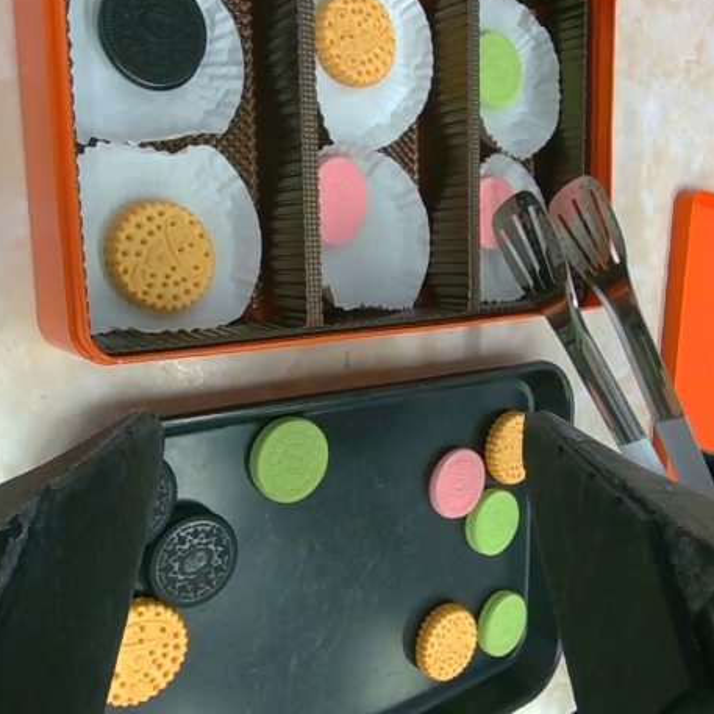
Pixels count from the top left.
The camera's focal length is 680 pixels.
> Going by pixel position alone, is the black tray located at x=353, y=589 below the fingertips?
Yes.
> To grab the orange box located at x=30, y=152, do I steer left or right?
My answer: left.
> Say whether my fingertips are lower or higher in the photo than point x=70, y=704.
The fingertips are higher in the photo.
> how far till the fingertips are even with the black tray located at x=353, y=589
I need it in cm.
About 6.1 centimetres.
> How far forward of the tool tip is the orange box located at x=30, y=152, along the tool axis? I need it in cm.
14.2 centimetres or so.
